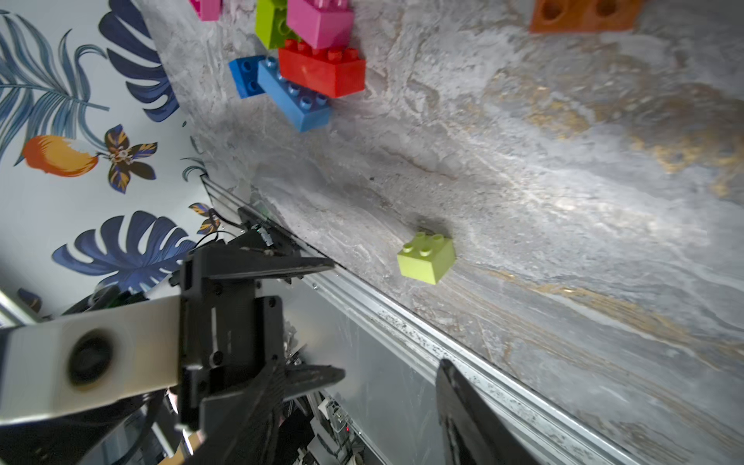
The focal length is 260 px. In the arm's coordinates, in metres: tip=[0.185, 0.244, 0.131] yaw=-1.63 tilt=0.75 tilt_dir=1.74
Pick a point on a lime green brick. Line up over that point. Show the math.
Lime green brick: pixel (427, 254)
Where the gripper would land: (492, 222)
Offset right in the image ≈ -0.029 m
Offset up in the image ≈ -0.027 m
Image right, in the arm's axes = (cos(yaw), sin(yaw)) = (cos(-1.63), sin(-1.63)) = (-0.059, -0.998)
Image up, in the arm's axes = (-sin(yaw), cos(yaw)) = (0.998, -0.059)
Move = offset right × image right + offset up × image up = -0.029 × (-0.059, -0.998) + (-0.027) × (0.998, -0.059) = (-0.025, 0.031) m
Target = tip + move = (0.185, 0.244) + (-0.025, 0.031) = (0.160, 0.275) m
Length of the move = √((-0.025)² + 0.031²) = 0.040 m
Lined up to begin with (within 0.02 m)? 0.040 ≥ 0.02, so no
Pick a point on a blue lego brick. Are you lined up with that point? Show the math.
Blue lego brick: pixel (306, 109)
Where the gripper would land: (492, 222)
Offset right in the image ≈ -0.152 m
Offset up in the image ≈ 0.047 m
Image right, in the arm's axes = (cos(yaw), sin(yaw)) = (cos(-1.63), sin(-1.63)) = (-0.059, -0.998)
Image up, in the arm's axes = (-sin(yaw), cos(yaw)) = (0.998, -0.059)
Move = offset right × image right + offset up × image up = -0.152 × (-0.059, -0.998) + 0.047 × (0.998, -0.059) = (0.056, 0.149) m
Target = tip + move = (0.185, 0.244) + (0.056, 0.149) = (0.241, 0.393) m
Length of the move = √(0.056² + 0.149²) = 0.159 m
Lined up (within 0.02 m)? 0.159 ≥ 0.02, so no
